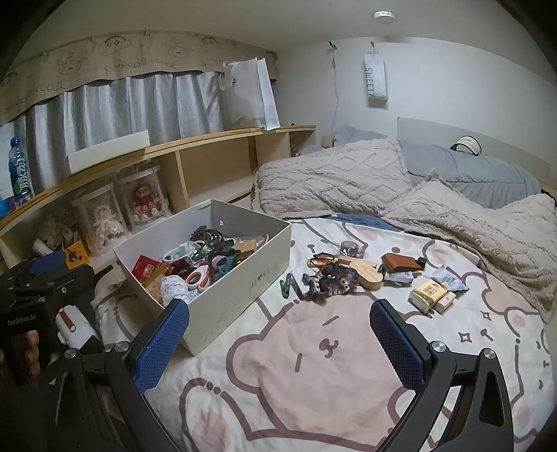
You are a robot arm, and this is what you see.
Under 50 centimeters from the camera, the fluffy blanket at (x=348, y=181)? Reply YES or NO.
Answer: NO
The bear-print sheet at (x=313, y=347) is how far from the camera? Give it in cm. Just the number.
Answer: 31.1
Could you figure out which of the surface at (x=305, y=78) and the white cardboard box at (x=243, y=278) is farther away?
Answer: surface at (x=305, y=78)
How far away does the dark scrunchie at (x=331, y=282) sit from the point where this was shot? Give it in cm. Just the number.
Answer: 41.8
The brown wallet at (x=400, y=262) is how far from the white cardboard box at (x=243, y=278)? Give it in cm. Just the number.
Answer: 33.4
